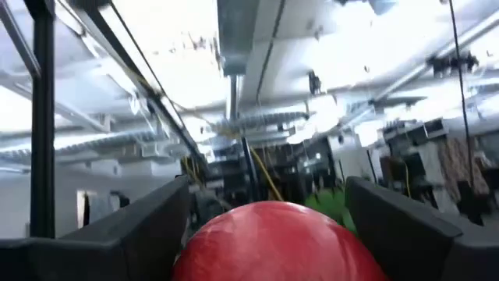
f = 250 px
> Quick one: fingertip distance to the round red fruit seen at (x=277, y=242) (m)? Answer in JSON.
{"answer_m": 0.038}
